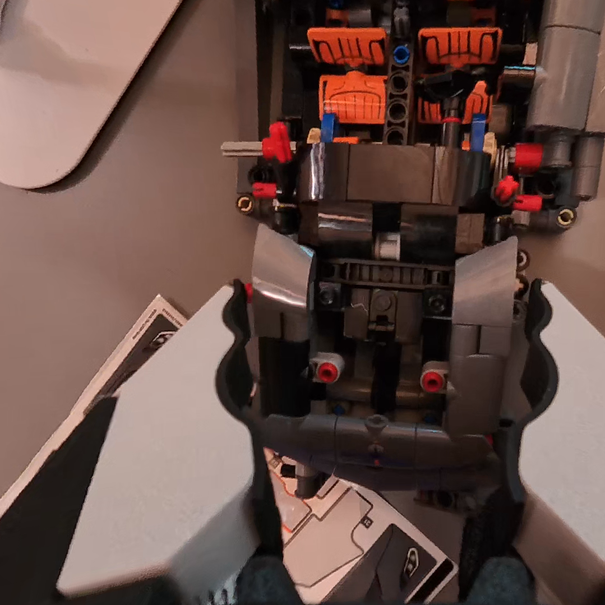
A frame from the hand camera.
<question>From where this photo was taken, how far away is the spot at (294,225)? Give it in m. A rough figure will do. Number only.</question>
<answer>0.14</answer>
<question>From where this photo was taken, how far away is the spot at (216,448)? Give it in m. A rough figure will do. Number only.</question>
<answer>0.08</answer>
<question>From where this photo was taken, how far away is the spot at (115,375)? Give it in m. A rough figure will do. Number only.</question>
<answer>0.20</answer>
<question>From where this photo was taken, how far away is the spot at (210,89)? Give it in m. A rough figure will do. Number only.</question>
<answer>0.19</answer>
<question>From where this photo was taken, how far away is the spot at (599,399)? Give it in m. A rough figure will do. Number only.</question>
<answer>0.08</answer>
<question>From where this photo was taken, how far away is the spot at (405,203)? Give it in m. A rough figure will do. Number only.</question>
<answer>0.13</answer>
